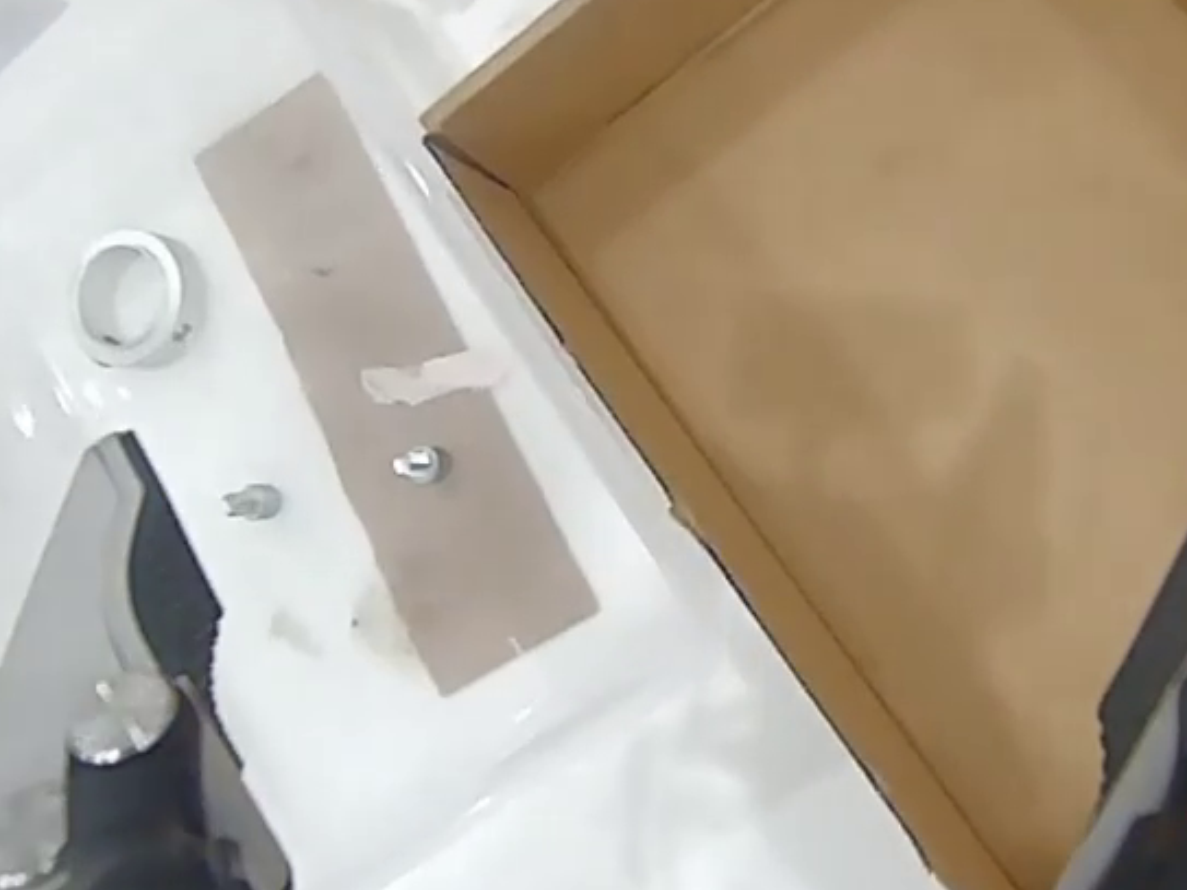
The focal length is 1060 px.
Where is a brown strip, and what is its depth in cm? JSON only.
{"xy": [479, 569], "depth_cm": 34.6}
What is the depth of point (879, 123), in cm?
33.4
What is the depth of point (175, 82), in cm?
38.4
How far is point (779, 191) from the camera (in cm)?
33.7
